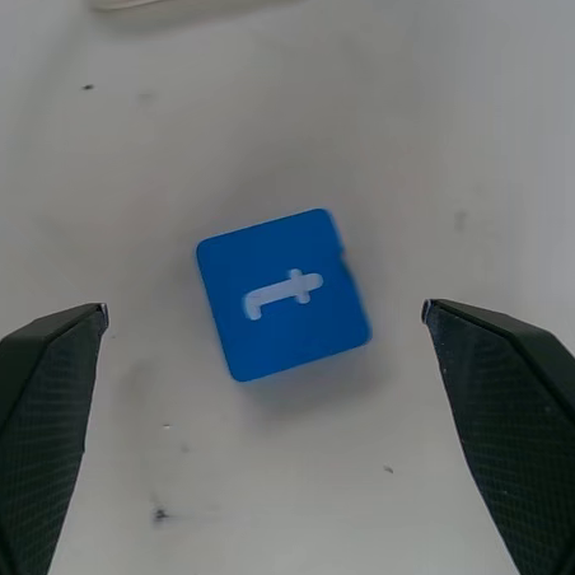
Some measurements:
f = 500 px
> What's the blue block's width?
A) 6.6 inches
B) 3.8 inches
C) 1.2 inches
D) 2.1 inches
C
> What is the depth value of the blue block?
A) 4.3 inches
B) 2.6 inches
A
